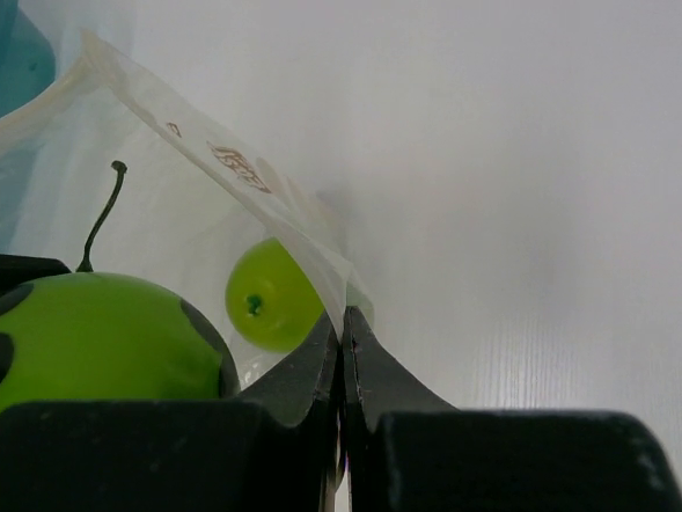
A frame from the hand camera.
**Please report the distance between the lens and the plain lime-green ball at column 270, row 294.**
28.7 centimetres

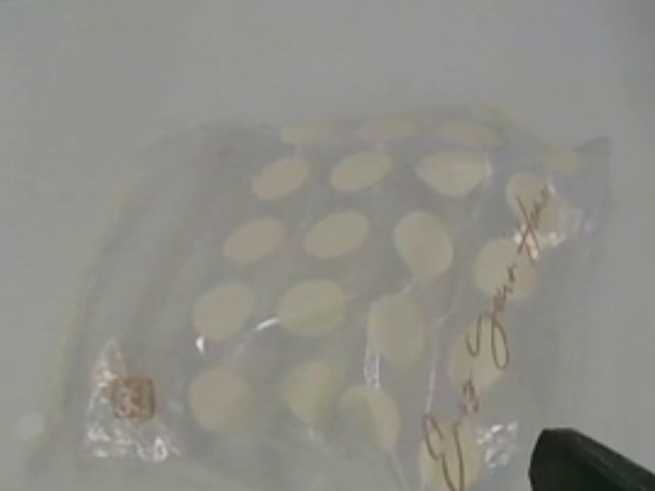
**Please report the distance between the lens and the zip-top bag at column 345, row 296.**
53.6 centimetres

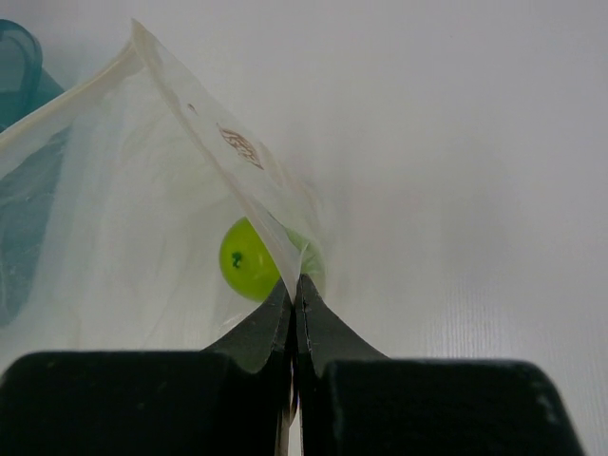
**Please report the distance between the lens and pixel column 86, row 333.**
38.6 centimetres

